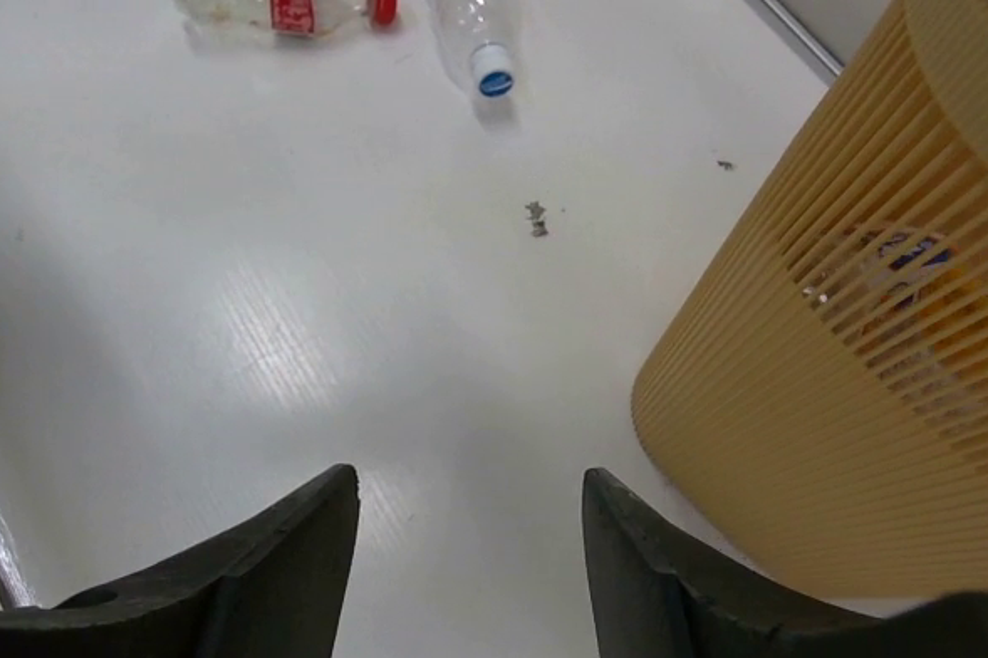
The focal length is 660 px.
Query: Where in the image can you see the blue-capped bottle? Don't guess: give None if it isn't shown.
Result: (x=487, y=51)
